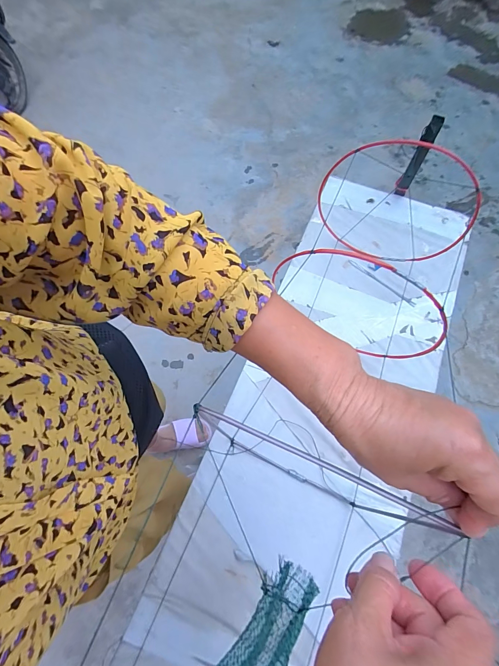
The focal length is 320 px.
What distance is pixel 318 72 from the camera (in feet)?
6.013

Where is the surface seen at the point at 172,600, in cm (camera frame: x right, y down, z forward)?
(-10.2, 35.1, 41.6)

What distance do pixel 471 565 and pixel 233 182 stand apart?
177.2cm

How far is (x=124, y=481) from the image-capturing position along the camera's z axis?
0.925 feet

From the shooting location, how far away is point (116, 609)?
3.222 feet

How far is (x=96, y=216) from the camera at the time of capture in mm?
167

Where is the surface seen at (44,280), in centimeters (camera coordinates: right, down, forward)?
(-13.4, -3.4, 20.7)

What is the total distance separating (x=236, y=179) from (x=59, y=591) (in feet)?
5.421

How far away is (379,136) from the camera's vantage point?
5.638 ft

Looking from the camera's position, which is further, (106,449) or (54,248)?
(106,449)

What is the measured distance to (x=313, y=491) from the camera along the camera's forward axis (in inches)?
18.08

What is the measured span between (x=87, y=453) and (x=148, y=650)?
32.9cm

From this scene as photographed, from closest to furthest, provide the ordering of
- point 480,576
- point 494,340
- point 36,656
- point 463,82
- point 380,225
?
point 36,656
point 380,225
point 480,576
point 494,340
point 463,82

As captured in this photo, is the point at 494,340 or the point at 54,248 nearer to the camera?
the point at 54,248

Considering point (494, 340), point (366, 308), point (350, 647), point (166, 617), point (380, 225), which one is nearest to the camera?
point (350, 647)

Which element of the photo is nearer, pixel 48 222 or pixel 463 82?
pixel 48 222

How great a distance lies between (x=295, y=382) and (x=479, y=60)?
273.0cm

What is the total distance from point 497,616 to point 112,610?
1.153 m

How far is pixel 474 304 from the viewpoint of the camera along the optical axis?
52.03 inches

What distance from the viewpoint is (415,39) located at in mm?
1980

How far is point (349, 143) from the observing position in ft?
5.634

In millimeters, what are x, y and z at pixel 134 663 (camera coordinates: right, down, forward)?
(-142, 409, 392)

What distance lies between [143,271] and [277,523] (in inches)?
16.44
